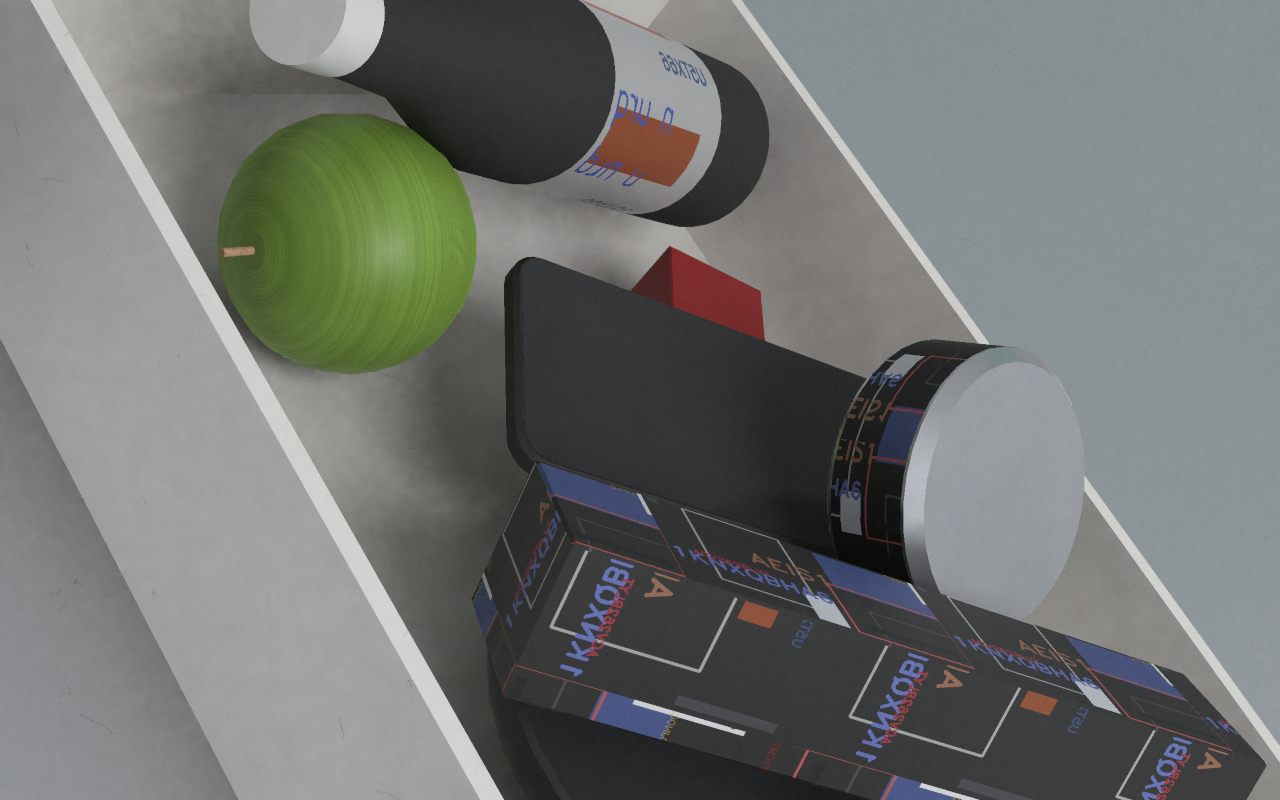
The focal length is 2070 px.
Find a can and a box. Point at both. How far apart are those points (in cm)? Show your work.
Can: at (960, 474), depth ~ 57.6 cm
Box: at (825, 664), depth ~ 50.6 cm
Difference in the image plane ~ 6.2 cm
Depth difference = 57.6 - 50.6 = 7.0 cm
Total distance = sqrt(difference in the image plane**2 + depth difference**2) = sqrt(6.2**2 + 7.0**2) = 9.4 cm
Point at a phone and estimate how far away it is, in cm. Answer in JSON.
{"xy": [669, 404], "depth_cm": 60.8}
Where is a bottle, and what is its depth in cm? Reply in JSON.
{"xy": [543, 96], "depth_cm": 58.6}
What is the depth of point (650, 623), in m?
0.49
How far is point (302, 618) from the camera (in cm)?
47.8
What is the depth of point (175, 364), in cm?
50.0
